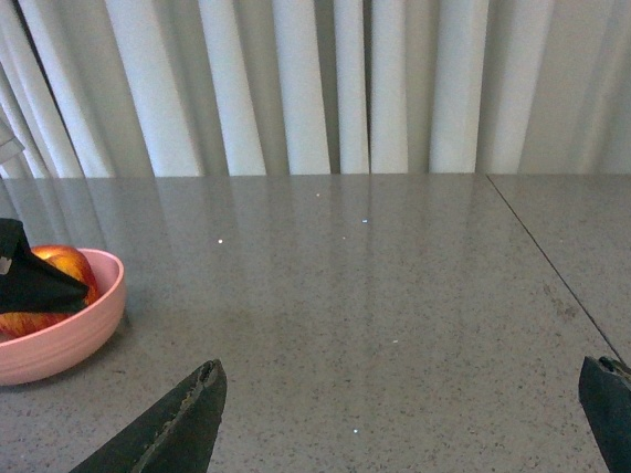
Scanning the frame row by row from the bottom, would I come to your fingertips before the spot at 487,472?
no
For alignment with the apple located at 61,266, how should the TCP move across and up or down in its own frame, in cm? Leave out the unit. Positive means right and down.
-24.0, 10.0
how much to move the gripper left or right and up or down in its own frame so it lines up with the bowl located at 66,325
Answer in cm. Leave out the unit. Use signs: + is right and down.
-20.2, 10.9
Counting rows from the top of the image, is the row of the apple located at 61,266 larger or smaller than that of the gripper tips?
smaller
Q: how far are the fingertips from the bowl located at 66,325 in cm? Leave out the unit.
27.9
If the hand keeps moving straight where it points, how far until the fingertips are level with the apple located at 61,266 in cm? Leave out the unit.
22.3
